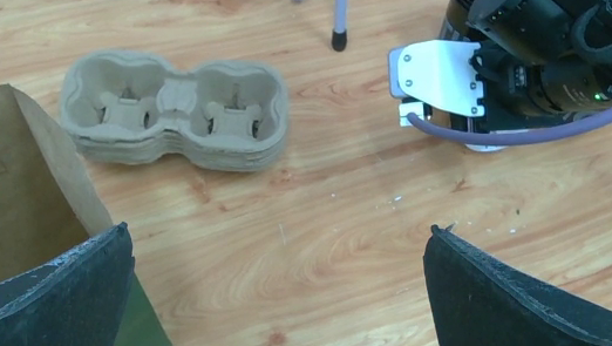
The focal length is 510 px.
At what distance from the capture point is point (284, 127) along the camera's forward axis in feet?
1.572

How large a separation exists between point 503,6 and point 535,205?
314mm

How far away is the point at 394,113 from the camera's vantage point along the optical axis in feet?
1.998

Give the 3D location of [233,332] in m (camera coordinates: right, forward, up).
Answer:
(-0.066, 0.457, -0.145)

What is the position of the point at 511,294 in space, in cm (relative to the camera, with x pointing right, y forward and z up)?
(3.9, 9.7, -2.3)

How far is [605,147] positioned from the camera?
62.2cm

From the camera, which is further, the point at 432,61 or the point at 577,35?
the point at 432,61

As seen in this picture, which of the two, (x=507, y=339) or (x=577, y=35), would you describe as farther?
(x=577, y=35)

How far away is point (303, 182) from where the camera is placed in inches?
21.47

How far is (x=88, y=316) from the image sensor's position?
0.110 metres

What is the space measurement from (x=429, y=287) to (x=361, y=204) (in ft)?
1.299

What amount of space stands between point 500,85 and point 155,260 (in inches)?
13.57

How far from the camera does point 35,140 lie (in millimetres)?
268

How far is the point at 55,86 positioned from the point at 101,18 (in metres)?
0.117

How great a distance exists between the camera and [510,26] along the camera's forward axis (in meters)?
0.326

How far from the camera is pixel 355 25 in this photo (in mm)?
677

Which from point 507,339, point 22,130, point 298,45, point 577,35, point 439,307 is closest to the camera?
point 507,339

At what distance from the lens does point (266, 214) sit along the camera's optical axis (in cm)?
52.0

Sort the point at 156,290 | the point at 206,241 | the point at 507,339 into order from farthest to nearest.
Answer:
the point at 206,241 > the point at 156,290 > the point at 507,339

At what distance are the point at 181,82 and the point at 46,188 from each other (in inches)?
8.81

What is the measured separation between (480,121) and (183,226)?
29.3 cm

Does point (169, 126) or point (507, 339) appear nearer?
point (507, 339)

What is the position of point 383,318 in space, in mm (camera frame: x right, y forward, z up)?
(73, 481, -137)
